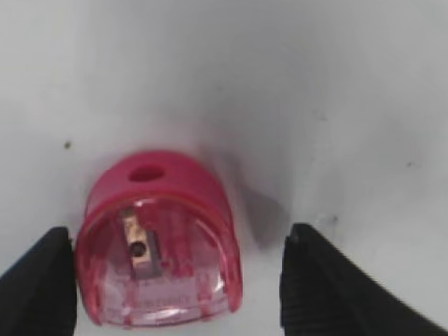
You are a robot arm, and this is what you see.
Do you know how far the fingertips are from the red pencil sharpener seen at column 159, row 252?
Looks like 0.014 meters.
